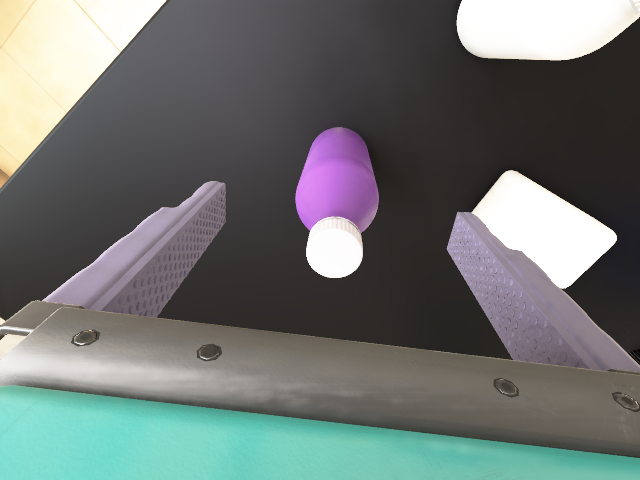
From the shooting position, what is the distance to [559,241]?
1.239 feet

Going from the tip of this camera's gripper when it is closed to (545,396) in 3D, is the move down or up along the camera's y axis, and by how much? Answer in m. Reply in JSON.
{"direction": "down", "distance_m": 0.043}

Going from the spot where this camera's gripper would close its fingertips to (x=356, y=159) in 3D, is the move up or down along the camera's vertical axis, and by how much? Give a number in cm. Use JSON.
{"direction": "up", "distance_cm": 4.8}

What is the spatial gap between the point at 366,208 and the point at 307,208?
4.0 centimetres

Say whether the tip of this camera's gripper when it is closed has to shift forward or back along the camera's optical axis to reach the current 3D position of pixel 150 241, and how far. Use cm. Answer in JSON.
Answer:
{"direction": "back", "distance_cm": 7.8}

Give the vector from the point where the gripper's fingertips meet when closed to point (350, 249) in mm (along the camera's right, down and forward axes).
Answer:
(6, 18, -5)

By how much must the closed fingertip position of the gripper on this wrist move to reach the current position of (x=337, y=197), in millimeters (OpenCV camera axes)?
(1, -14, 29)

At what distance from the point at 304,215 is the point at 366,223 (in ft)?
0.14

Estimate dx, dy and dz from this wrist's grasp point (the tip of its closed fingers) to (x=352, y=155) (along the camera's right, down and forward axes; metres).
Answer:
(0.014, -0.053, 0.077)

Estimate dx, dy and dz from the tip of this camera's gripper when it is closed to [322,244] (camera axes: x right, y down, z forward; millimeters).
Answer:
(-9, 16, -5)

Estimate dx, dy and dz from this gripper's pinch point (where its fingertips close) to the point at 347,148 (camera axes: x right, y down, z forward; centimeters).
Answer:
(1.2, -6.2, 9.3)

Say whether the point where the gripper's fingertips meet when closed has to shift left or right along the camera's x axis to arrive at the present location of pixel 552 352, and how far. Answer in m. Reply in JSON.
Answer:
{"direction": "right", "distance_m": 0.060}

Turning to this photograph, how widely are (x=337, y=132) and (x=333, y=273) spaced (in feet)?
0.63

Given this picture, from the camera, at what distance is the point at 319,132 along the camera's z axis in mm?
390

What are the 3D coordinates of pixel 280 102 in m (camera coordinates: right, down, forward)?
(-0.041, -0.142, 0.379)

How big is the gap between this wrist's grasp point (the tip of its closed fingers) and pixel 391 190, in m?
0.22

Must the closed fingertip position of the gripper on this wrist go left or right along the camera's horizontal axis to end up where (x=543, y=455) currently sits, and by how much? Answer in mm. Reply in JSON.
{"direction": "right", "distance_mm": 25}

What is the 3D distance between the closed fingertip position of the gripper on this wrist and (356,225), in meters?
0.03

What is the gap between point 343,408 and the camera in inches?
2.49

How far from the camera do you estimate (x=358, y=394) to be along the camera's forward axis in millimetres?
66
